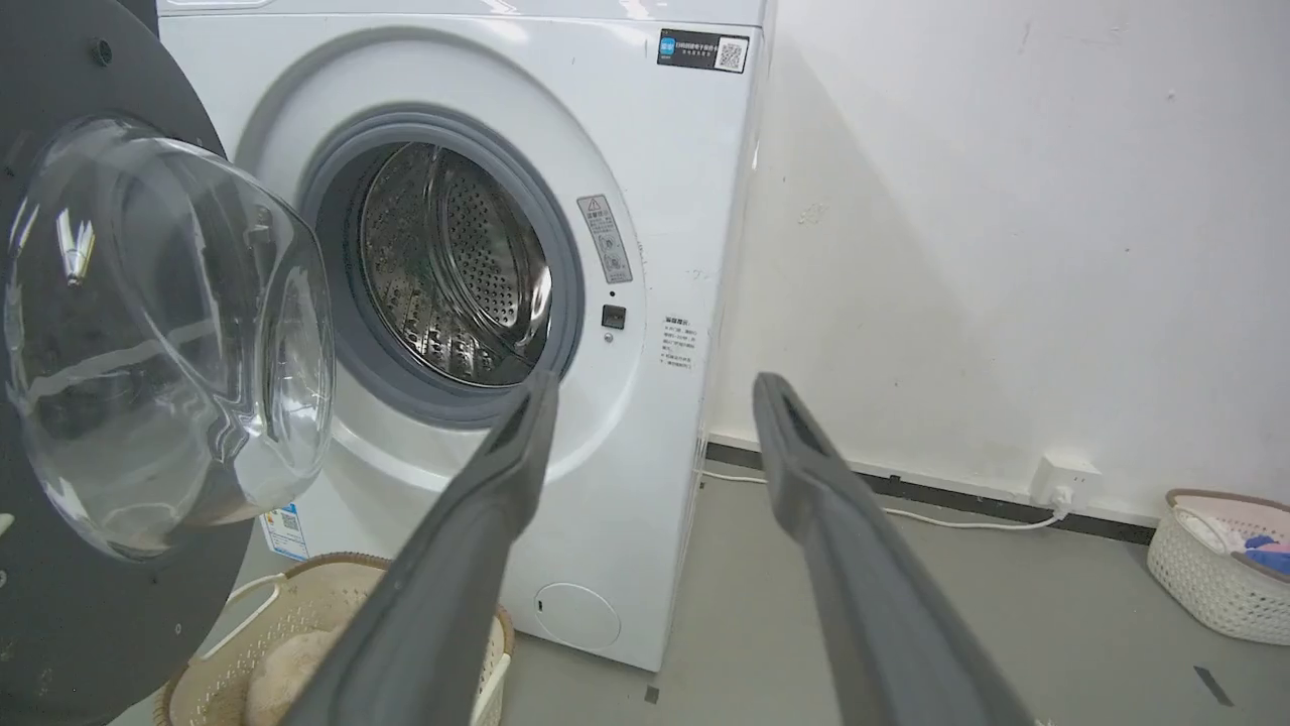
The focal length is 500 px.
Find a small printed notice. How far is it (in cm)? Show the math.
Position in the image: (678, 334)
Endpoints: (676, 367), (681, 317)
Size in pixels = √((681 - 676)² + (367 - 317)²) = 50 px
Physical size ≈ 4.6 cm
Depth = focal length · physical size / size in pixels = 500 · 4.6 / 50 = 46.0 cm
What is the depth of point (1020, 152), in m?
0.766
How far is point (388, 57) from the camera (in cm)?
43.6
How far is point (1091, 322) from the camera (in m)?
0.828
